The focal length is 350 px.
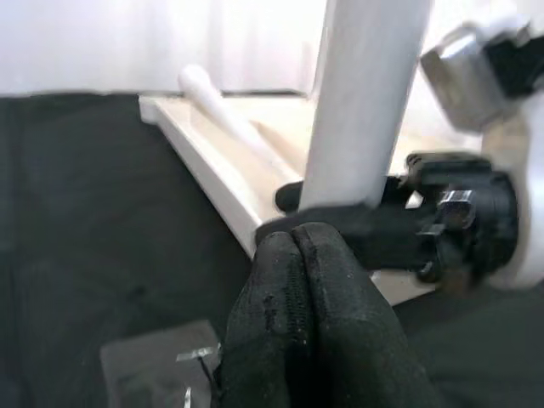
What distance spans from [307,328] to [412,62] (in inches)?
5.02

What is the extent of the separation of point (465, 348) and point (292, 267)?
213 mm

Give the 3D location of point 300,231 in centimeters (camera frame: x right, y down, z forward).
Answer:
(0.7, 0.8, 8.9)

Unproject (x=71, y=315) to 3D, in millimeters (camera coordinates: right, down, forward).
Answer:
(-123, 69, 209)

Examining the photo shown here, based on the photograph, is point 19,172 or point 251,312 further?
point 19,172

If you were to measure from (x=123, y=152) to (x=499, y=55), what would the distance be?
0.41 metres

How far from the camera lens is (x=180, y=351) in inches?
7.67

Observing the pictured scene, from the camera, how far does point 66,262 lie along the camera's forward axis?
0.25 metres

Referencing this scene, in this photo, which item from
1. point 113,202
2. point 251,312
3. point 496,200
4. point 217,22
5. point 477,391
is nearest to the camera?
point 251,312

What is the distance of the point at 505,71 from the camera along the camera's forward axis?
0.14 meters

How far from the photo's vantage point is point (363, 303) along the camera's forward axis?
0.205 ft

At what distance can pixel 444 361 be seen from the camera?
0.22m

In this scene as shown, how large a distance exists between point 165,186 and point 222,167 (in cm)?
7.4

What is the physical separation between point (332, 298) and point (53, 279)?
23.8cm

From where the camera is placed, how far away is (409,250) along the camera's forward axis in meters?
0.14

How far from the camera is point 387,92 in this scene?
146mm

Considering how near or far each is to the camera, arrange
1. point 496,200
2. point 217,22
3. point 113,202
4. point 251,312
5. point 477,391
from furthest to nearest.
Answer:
point 217,22
point 113,202
point 477,391
point 496,200
point 251,312

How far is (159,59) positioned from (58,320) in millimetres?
640

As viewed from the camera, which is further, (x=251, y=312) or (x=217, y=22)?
(x=217, y=22)

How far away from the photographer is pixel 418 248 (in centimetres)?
13.5

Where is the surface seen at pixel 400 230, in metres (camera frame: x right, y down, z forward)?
(0.049, 0.011, 0.134)

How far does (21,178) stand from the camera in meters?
0.36

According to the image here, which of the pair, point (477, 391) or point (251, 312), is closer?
point (251, 312)
